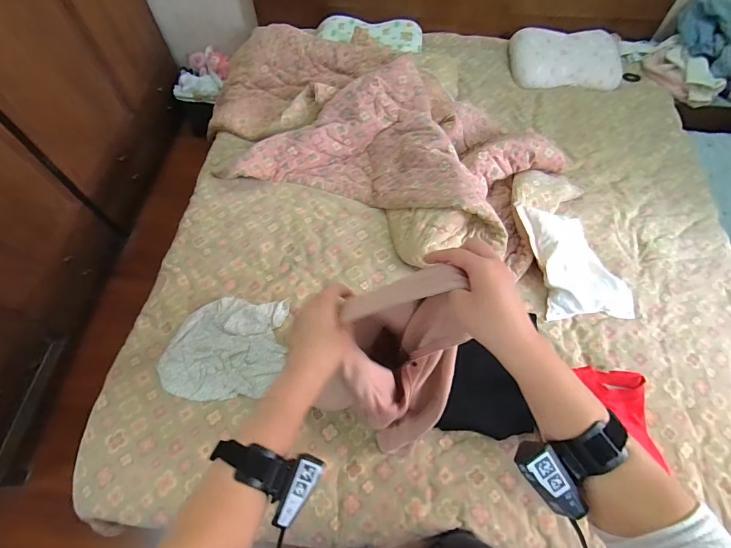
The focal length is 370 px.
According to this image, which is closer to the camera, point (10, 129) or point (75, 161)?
point (10, 129)

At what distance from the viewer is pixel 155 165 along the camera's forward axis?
1720 millimetres

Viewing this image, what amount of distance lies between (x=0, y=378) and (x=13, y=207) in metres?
0.543

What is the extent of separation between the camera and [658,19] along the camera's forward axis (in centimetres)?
139.5

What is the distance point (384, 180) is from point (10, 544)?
66.50 inches

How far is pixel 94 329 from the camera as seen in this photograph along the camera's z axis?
1.518 meters

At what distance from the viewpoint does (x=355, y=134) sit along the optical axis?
125.0 centimetres

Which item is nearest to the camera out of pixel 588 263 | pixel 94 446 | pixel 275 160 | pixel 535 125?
pixel 94 446

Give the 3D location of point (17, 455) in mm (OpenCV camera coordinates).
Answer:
(-1152, 599, 1227)

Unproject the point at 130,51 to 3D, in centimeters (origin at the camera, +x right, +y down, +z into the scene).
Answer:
(-92.9, -88.0, 146.4)

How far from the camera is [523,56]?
1455mm

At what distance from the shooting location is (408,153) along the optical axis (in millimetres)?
1184

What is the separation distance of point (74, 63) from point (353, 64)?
95.0cm

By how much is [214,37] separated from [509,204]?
4.920ft

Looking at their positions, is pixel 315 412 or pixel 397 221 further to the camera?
pixel 397 221

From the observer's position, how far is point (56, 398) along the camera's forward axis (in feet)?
4.482

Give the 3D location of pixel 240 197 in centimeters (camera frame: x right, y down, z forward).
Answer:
(-41.5, -25.6, 123.5)

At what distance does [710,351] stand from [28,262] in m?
2.080

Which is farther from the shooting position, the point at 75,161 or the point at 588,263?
the point at 75,161

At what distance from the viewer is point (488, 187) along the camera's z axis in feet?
4.016

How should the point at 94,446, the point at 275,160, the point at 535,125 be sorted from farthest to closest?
the point at 535,125
the point at 275,160
the point at 94,446

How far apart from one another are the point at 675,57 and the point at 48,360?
2.618 meters

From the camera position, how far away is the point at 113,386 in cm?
93.2
